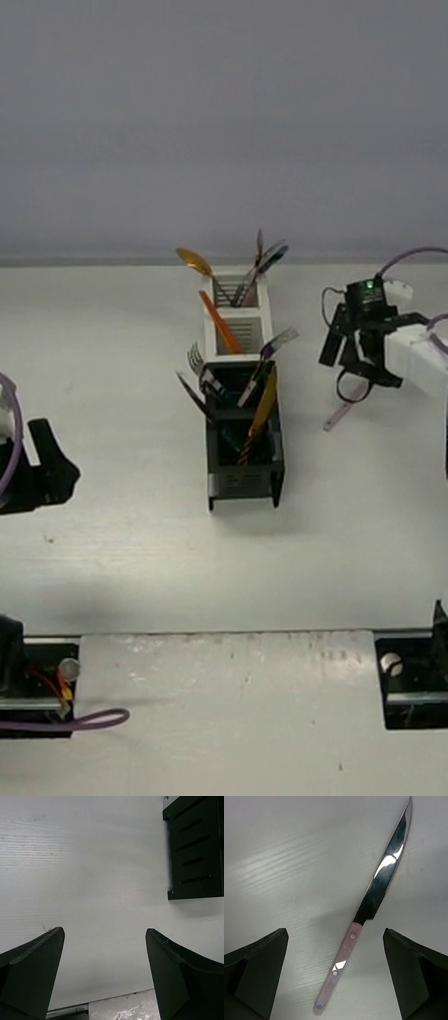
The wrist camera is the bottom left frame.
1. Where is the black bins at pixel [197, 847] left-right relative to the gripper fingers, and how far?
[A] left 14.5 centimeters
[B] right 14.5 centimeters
[B] right 14.5 centimeters
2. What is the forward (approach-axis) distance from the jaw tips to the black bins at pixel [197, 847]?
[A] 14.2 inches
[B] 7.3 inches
[B] 7.3 inches
